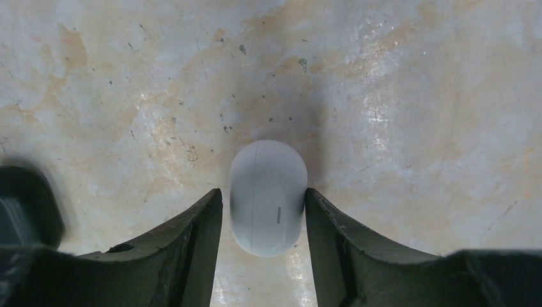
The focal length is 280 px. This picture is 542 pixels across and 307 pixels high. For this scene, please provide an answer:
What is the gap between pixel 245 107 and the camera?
5.67 inches

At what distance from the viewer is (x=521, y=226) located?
154 mm

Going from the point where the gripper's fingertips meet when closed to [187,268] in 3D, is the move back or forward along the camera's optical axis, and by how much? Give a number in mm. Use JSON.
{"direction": "back", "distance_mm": 68}

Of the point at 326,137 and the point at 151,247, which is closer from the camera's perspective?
the point at 151,247

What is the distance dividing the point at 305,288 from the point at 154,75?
162 millimetres

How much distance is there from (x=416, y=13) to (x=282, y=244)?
124 millimetres

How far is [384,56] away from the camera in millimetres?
129

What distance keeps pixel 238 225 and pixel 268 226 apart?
0.051ft

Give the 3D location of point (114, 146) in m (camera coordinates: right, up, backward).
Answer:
(-0.092, 0.005, -0.160)

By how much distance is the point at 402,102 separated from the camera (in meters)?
0.135

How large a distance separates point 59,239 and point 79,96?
99 millimetres

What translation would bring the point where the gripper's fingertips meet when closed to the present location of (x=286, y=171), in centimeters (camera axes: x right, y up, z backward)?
(1.1, 1.3, 1.6)

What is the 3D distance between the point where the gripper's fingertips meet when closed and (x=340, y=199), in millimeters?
45

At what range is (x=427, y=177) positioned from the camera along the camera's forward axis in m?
0.149

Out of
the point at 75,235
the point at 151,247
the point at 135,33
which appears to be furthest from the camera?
the point at 75,235

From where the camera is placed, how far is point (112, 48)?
13.9cm

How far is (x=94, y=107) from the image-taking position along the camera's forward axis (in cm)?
15.2

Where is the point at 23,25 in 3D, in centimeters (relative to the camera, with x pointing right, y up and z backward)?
(-12.6, 6.6, -13.9)

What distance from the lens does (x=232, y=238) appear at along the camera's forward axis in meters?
0.177

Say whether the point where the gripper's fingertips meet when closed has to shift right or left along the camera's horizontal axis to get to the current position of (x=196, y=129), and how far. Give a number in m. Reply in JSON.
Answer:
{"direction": "left", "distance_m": 0.037}

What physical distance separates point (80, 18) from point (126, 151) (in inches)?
2.79

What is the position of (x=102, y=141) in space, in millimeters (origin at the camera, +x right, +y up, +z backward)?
(-98, 8, -160)

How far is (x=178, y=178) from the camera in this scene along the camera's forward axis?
0.538 feet

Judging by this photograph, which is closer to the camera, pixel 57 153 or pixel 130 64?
pixel 130 64

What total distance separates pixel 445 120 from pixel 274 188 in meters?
0.092

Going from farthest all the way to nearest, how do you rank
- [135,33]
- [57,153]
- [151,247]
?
[57,153] > [135,33] > [151,247]

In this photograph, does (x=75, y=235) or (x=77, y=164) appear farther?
(x=75, y=235)
